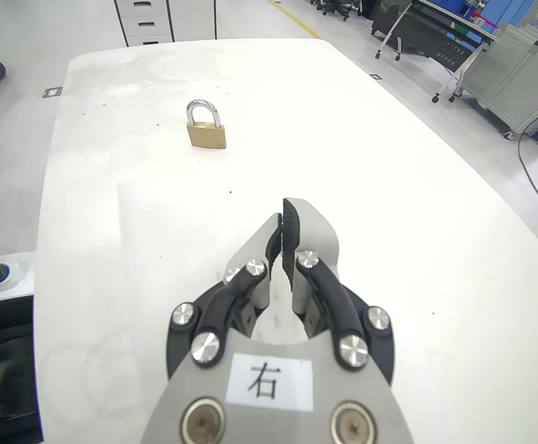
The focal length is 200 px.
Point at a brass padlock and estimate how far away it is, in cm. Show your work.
Location: (204, 134)
Edge pixels: (206, 101), (206, 147)
Apparent span = 147 − 101 = 46 px
Actual span ≈ 5.8 cm
Distance from the camera = focal length × actual span ÷ apparent span = 200 × 5.8 ÷ 46 = 25.2 cm
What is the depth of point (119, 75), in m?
0.348
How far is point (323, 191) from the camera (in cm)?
25.2
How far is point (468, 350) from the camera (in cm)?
17.2
